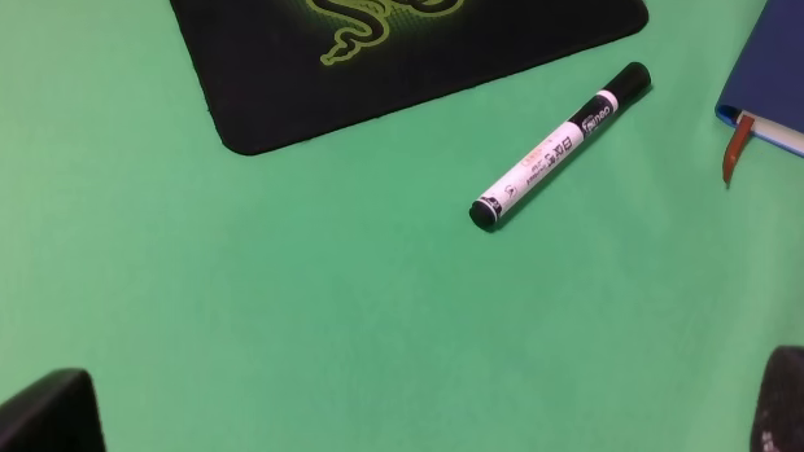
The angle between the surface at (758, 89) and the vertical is 88°.
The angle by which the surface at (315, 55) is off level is 1°.
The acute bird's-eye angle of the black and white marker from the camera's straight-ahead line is 42°.
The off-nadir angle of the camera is 32°.
